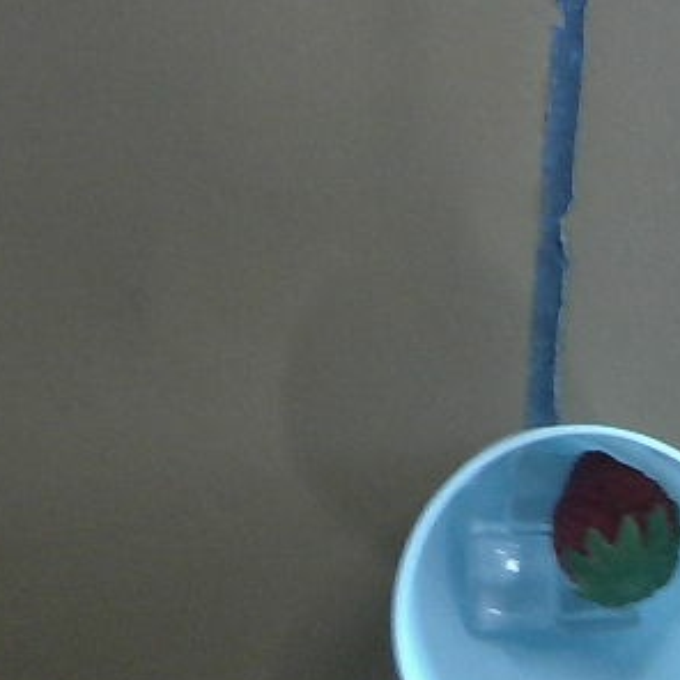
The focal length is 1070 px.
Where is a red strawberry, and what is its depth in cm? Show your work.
Pixel: (616, 527)
Opposite edges: (585, 595), (645, 476)
Span in pixels = sqrt((645 - 585)**2 + (595 - 476)**2) = 133 px
Real span ~ 3.2 cm
Depth = focal length * real span / span in pixels = 1070 * 3.2 / 133 = 25.7 cm
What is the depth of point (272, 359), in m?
0.296
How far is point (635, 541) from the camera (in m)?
0.259
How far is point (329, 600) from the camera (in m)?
0.290
